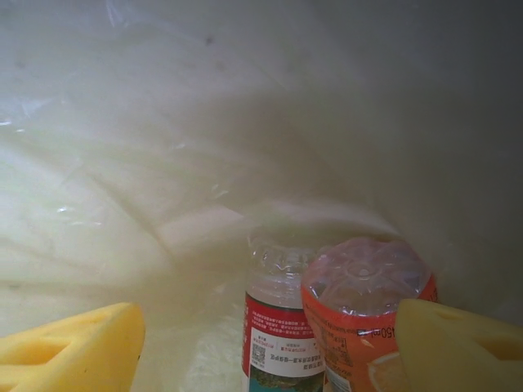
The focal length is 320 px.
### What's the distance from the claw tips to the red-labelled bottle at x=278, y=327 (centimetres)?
I'd put it at 10.9 centimetres.

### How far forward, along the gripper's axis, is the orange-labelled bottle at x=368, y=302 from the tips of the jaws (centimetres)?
Estimated 3.9 centimetres.

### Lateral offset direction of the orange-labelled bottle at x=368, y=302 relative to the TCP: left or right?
For the orange-labelled bottle at x=368, y=302, it's right.

